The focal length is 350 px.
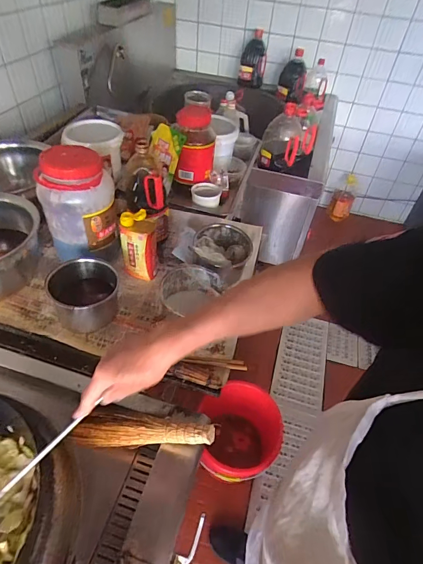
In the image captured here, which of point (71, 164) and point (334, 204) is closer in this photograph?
point (71, 164)

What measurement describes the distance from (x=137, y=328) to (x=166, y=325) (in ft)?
1.12

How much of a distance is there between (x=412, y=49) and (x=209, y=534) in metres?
2.67

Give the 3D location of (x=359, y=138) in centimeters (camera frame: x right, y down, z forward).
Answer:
(108.6, -105.1, 255.2)

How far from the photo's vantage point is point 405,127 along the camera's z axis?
237.0 centimetres

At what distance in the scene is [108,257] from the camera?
921 mm

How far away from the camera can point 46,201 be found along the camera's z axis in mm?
814

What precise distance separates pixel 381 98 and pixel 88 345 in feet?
7.86

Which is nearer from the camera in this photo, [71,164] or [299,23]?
[71,164]

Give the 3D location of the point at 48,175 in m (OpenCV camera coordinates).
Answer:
(-0.368, -0.240, 0.785)

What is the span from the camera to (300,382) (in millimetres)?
1740

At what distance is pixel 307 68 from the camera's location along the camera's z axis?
214.4 cm

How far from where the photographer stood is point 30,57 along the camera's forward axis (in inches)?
63.93

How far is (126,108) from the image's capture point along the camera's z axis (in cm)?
187.0

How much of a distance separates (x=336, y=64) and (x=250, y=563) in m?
2.57

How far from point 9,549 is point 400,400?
0.56 metres

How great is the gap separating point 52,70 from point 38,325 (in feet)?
5.22

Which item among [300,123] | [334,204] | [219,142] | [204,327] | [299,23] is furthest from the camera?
[334,204]

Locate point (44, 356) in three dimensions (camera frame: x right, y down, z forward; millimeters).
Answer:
(-393, 176, 822)

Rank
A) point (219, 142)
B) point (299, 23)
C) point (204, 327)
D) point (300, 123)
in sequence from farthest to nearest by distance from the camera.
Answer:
point (299, 23) → point (300, 123) → point (219, 142) → point (204, 327)

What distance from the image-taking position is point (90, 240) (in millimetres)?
876

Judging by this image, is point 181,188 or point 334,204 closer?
point 181,188

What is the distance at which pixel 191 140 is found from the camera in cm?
110.2
